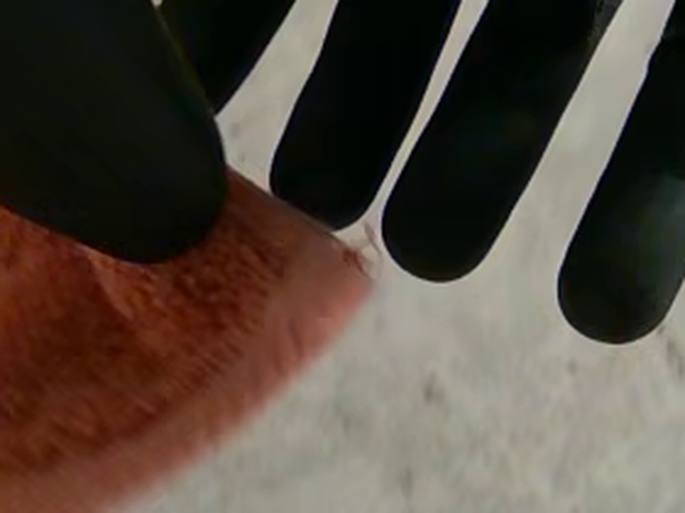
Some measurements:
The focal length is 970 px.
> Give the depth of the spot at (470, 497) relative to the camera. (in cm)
50.8
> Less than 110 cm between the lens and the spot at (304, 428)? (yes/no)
Yes.
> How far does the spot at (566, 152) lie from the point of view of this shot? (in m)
0.571
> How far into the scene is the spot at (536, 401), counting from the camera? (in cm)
52.6
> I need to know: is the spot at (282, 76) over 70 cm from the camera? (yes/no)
No.
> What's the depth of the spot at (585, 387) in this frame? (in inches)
20.9
